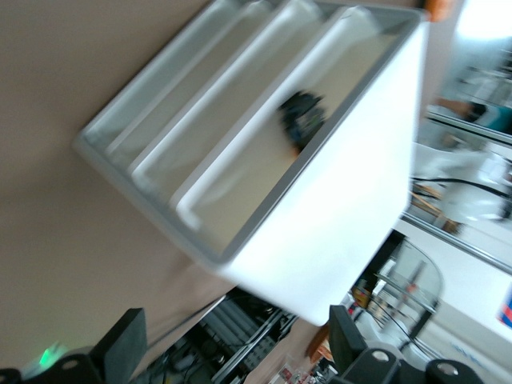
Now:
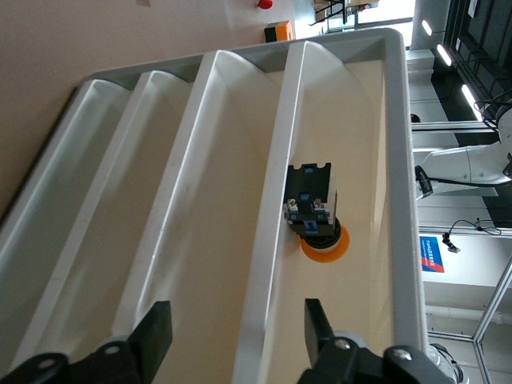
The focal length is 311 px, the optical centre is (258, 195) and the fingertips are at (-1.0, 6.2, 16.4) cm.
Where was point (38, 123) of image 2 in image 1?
[178, 17]
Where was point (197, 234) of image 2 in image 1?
[229, 111]
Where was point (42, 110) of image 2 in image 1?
[182, 10]
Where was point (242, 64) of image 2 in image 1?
[307, 13]
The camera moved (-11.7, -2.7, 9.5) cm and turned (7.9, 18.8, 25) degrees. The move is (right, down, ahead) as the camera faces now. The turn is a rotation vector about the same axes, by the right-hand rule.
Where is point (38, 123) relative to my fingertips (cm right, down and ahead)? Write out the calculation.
Same point in image 1: (178, 17)
Lens distortion: small
Without the rotation = (178, 17) rotated by (-7.9, -18.8, -25) degrees = (-6, 120)
Parallax in x = -6 − 38 = -44 px
Pixels from centre = -6 − 258 = -264 px
Depth = (focal length × move right − pixels from centre × move ahead) ÷ parallax = (311 × (-11.7) − (-264) × 9.5) ÷ (-44) = (-3638.7 − (-2508)) ÷ (-44) = -1130.7 ÷ (-44) = 25.7 cm
Right of the camera ≈ -18.4 cm
Down from the camera ≈ -6.0 cm
Offset = (right, down, depth) − fingertips = (-18.4, -6.0, 25.7) − (-1.0, 6.2, 16.4) = (-17.4, -12.2, 9.3) cm
Would closing now pinch that exact spot? no
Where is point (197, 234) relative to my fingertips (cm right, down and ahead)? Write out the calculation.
Same point in image 1: (229, 111)
Lens distortion: small
Without the rotation = (229, 111) rotated by (-7.9, -18.8, -25) degrees = (97, 193)
Parallax in x = 97 − 197 = -100 px
Pixels from centre = 97 − 258 = -161 px
Depth = (focal length × move right − pixels from centre × move ahead) ÷ parallax = (311 × (-11.7) − (-161) × 9.5) ÷ (-100) = (-3638.7 − (-1529.5)) ÷ (-100) = -2109.2 ÷ (-100) = 21.1 cm
Right of the camera = (x − centre x) × depth ÷ focal length = (197 − 258) × 21.1 ÷ 311 = -4.1 cm
Down from the camera = (y − centre y) × depth ÷ focal length = (234 − 195) × 21.1 ÷ 311 = 2.6 cm
Offset = (right, down, depth) − fingertips = (-4.1, 2.6, 21.1) − (-1.0, 6.2, 16.4) = (-3.1, -3.6, 4.7) cm
Would closing now pinch that exact spot? no
